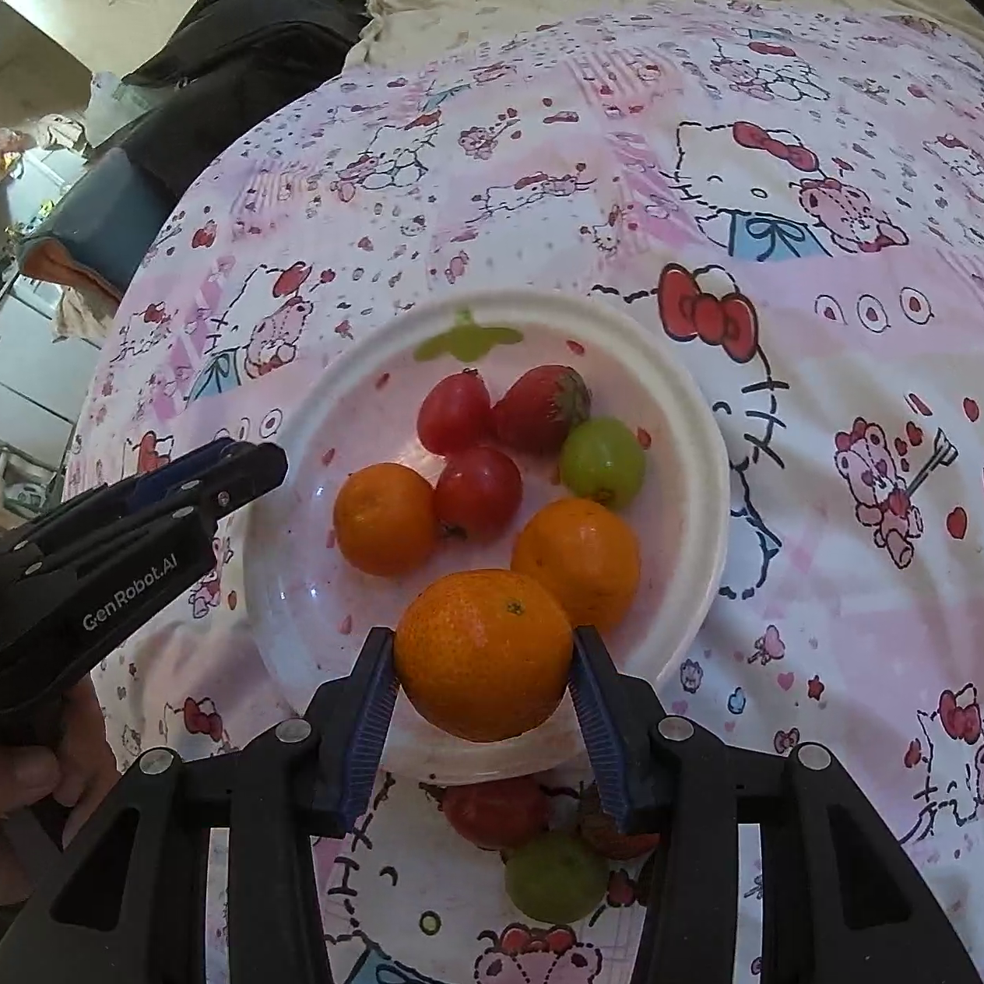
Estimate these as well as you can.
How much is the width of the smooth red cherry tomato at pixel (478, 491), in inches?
1.2in
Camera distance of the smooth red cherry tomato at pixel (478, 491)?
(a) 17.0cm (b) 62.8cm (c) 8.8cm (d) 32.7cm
a
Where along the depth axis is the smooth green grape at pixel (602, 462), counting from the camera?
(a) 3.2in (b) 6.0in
b
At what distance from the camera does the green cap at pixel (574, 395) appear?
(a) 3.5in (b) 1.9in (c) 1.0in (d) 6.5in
d
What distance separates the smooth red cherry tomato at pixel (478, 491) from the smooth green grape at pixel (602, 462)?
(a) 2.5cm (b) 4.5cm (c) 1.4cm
b
